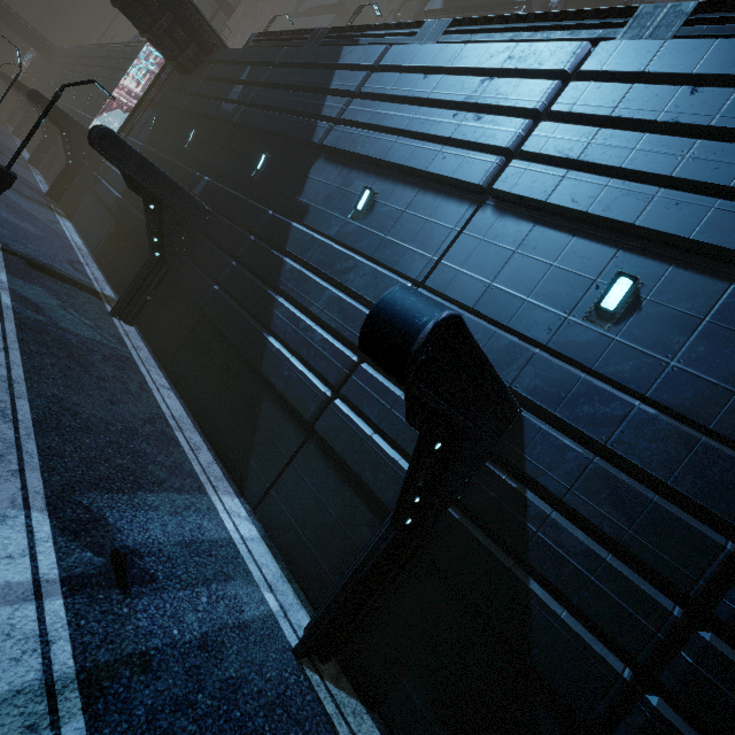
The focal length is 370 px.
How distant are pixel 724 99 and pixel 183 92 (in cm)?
2215

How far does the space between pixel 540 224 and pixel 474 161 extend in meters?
2.18

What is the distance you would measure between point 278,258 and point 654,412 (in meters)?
8.84

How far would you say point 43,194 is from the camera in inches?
902

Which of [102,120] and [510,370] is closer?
[510,370]

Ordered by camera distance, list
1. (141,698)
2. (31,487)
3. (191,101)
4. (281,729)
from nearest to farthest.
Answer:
(141,698), (281,729), (31,487), (191,101)

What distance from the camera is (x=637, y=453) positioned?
4.80m

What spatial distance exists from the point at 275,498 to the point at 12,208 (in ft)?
61.0

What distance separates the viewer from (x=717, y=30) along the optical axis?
21.6ft

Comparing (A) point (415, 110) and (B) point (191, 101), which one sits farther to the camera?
(B) point (191, 101)

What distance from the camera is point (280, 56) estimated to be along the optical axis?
46.7 ft

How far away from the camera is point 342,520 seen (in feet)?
22.2

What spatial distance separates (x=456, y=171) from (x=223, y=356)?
743 cm

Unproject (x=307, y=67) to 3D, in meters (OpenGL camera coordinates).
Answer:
(-2.15, 10.71, -13.11)

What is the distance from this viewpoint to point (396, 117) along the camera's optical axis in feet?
31.2

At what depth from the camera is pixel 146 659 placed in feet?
13.6

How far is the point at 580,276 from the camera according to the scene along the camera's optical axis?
6.12 meters

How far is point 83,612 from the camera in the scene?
413 centimetres

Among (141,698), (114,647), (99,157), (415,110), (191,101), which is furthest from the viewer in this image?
(99,157)

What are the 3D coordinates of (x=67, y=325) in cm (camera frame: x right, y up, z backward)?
(-806, 113, -987)

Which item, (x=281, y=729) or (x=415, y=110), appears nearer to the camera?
(x=281, y=729)

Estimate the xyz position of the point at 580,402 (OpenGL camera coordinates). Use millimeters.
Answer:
(3082, -507, -5316)

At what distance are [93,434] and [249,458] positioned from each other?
300 centimetres
